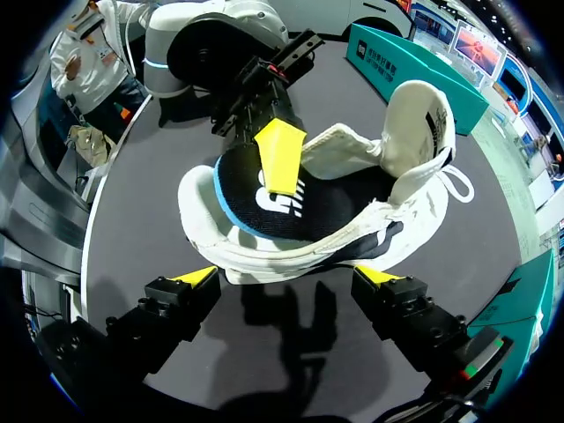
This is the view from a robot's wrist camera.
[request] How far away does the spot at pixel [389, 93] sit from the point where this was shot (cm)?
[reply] Maybe 31.7 centimetres.
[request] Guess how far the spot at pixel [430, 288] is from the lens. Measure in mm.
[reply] Its depth is about 166 millimetres.
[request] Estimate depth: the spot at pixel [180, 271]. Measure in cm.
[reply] 18.3 centimetres.
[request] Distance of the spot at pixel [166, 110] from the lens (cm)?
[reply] I'd estimate 33.3 centimetres.
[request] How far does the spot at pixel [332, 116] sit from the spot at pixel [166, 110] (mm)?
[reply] 368 millimetres
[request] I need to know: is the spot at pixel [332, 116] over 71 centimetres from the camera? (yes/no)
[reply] no
